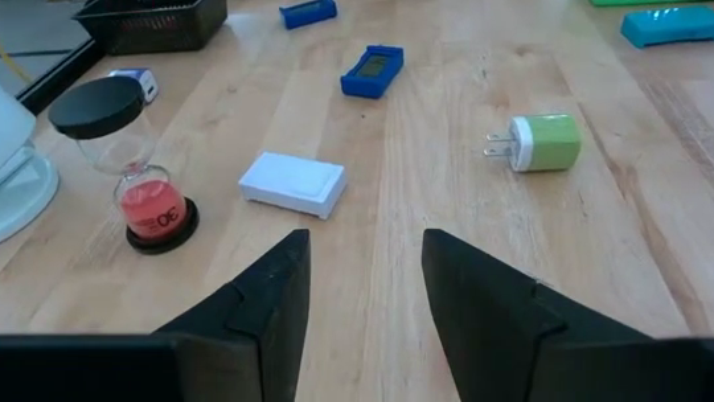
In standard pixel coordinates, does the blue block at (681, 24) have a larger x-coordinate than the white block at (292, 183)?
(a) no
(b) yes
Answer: b
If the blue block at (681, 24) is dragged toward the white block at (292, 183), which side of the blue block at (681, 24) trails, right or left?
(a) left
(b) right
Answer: b
